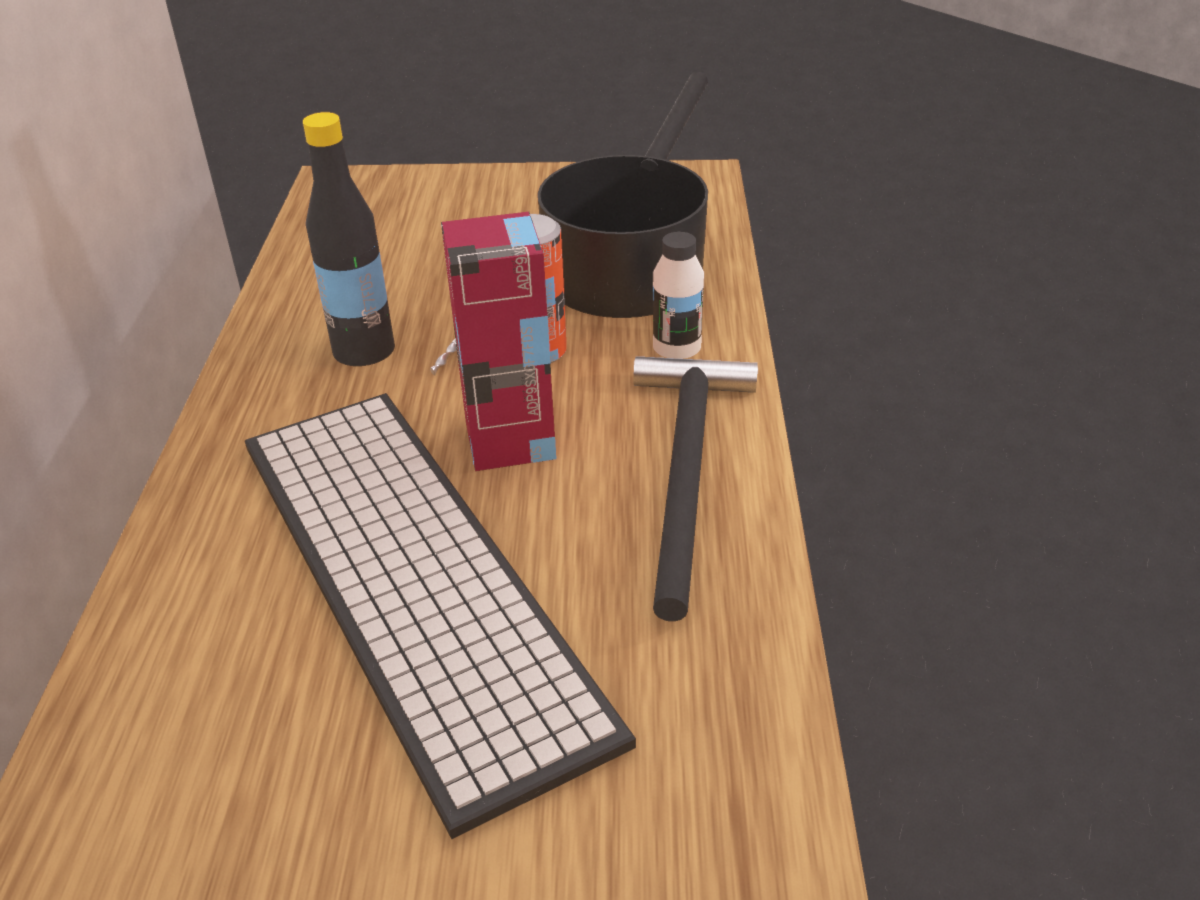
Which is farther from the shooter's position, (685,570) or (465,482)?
(465,482)

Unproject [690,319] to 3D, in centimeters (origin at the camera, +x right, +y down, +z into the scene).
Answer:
(8.3, -12.0, 105.2)

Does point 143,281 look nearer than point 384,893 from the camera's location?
No

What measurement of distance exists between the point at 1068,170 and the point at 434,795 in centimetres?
284.7

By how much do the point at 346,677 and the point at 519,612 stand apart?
127 mm

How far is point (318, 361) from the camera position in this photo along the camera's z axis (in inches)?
42.86

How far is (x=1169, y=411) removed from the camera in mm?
2221

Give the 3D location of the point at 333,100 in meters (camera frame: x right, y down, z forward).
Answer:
(-0.817, -1.072, 3.507)

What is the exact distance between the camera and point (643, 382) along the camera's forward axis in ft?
3.387

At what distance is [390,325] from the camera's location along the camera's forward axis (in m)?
1.085

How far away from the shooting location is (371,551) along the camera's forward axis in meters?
0.862

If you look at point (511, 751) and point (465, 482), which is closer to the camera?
point (511, 751)

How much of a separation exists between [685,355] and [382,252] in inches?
15.05

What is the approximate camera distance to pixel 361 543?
870 millimetres

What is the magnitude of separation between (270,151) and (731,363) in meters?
2.564

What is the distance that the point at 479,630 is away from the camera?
0.799m

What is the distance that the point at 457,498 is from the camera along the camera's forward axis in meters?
0.911
